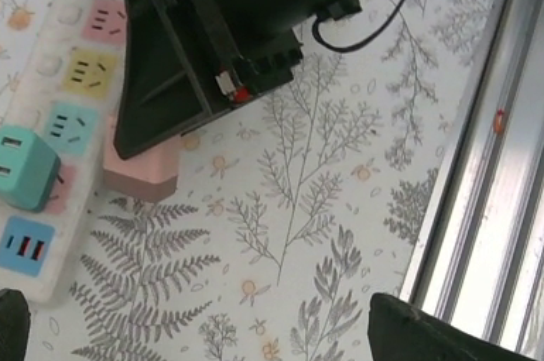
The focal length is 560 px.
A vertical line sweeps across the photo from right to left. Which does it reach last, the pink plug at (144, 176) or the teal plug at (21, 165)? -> the teal plug
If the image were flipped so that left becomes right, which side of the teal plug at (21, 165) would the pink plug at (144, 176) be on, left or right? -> left
